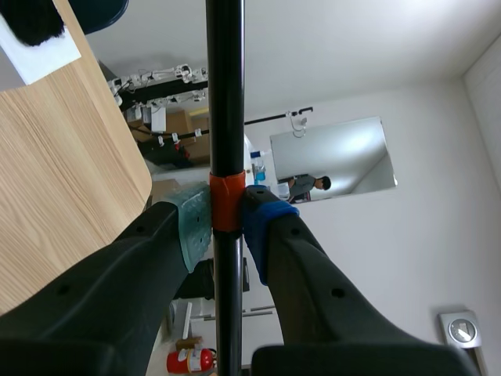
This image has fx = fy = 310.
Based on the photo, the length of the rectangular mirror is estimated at 0.95 meters.
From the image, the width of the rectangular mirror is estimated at 0.61 meters.
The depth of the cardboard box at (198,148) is 2.46 meters.
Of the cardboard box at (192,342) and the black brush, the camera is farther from the cardboard box.
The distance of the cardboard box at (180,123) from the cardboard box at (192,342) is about 1.74 meters.
